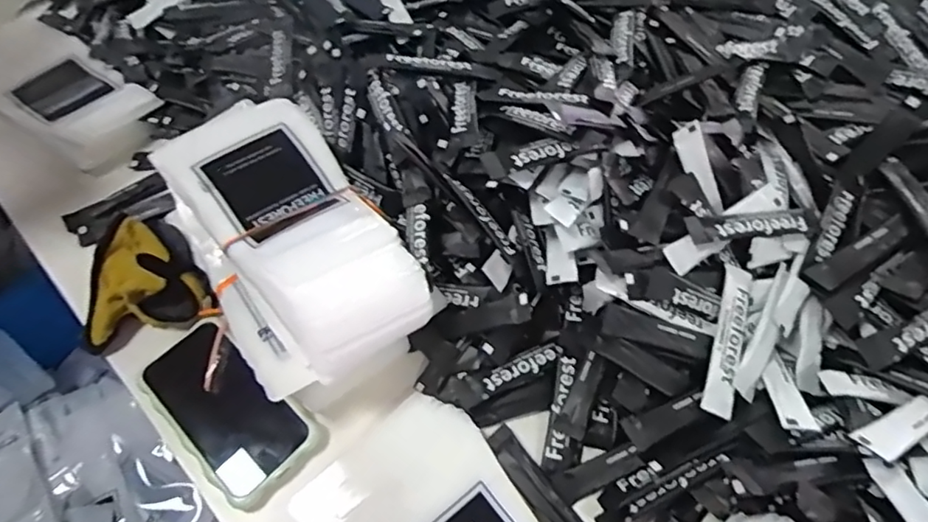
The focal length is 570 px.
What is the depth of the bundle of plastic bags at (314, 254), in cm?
48.0
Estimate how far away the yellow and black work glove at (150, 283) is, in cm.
50.1
